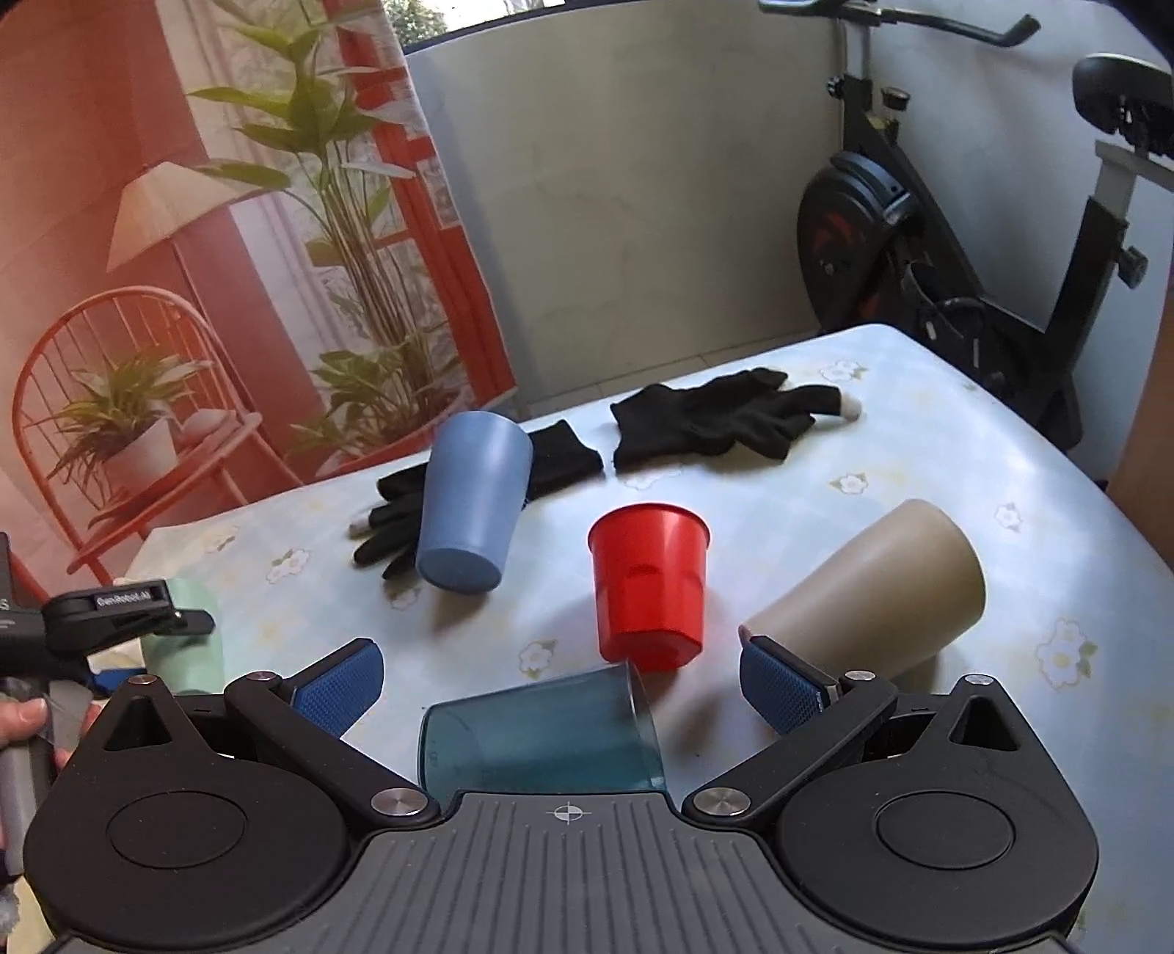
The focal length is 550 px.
Suppose the red cup seen at (649, 587) stays put and the tan cup seen at (880, 595) is blown toward it. Would the tan cup seen at (880, 595) drift to the right in the photo?

No.

Would denying that the tan cup seen at (880, 595) is to the left of the blue cup seen at (473, 514) be a mistake?

No.

If the image's left-right axis were kept as is, which side of the red cup seen at (649, 587) would the green cup seen at (183, 646) be on: left or right?

Left.

Which would a lidar pulse from the camera bounce back from sooner: the tan cup seen at (880, 595) or the green cup seen at (183, 646)?

The tan cup.

If this picture were projected onto a translucent screen, which side would the green cup seen at (183, 646) be on for someone watching from behind it: right or left?

Right.

